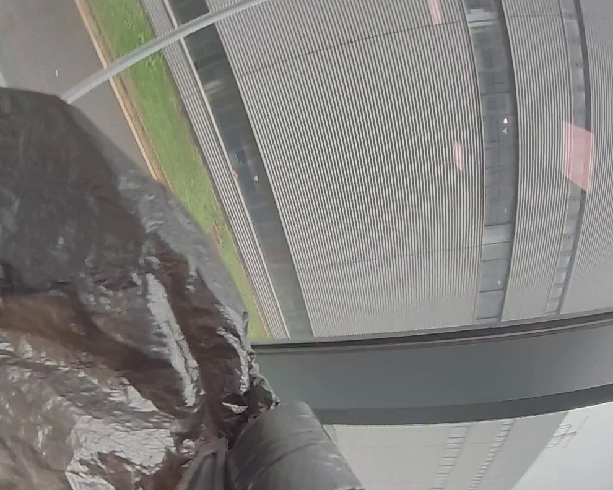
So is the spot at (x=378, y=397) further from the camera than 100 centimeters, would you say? no
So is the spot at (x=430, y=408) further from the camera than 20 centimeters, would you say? yes
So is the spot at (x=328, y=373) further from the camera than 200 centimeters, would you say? no
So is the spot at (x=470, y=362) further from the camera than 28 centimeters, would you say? yes
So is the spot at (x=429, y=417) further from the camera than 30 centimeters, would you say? yes
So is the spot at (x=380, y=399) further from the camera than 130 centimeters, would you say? no
